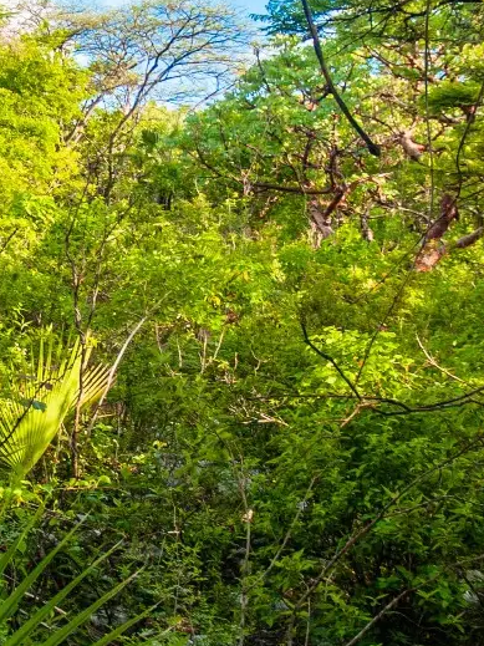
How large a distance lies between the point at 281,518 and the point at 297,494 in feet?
0.49

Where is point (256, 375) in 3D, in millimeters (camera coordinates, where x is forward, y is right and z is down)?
(5691, 77, 306)

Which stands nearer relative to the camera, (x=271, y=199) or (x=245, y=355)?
(x=245, y=355)

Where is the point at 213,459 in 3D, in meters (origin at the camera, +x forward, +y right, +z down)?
(4.95, -0.16, 0.71)

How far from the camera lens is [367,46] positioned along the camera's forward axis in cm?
395

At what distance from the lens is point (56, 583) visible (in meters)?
4.26

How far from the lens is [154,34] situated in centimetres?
2091

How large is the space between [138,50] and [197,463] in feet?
57.2

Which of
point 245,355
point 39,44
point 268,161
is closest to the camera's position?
point 245,355

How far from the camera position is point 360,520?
4.30 meters

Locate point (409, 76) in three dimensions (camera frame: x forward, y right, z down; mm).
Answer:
(4287, 744, -1112)

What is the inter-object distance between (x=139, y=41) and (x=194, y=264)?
15.8 m

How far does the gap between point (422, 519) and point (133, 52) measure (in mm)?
18170

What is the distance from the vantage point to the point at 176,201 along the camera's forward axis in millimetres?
10538

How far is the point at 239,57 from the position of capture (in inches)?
665

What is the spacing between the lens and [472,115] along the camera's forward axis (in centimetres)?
116

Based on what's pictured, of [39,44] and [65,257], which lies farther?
[39,44]

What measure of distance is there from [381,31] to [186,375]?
131 inches

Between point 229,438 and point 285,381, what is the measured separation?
2.78 ft

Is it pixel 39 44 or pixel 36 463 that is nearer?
pixel 36 463

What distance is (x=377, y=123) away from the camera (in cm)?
738

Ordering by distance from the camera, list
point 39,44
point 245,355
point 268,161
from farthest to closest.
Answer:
1. point 39,44
2. point 268,161
3. point 245,355

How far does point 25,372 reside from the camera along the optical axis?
13.9 feet
